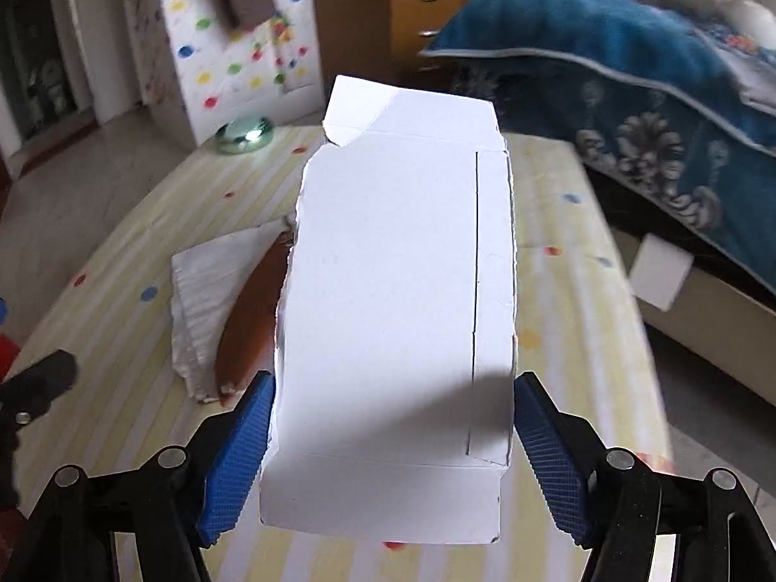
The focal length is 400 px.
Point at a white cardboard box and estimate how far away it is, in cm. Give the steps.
Position in the image: (395, 318)
Edge pixels: (281, 300), (514, 324)
Apparent size = √((514 - 281)² + (324 - 300)²) = 234 px
Physical size ≈ 6.9 cm
Depth = focal length · physical size / apparent size = 400 · 6.9 / 234 = 11.8 cm
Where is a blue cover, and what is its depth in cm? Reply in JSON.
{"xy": [573, 61], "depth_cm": 35.9}
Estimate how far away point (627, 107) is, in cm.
38.7
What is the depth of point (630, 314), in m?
0.23
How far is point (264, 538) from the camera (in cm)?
13.4
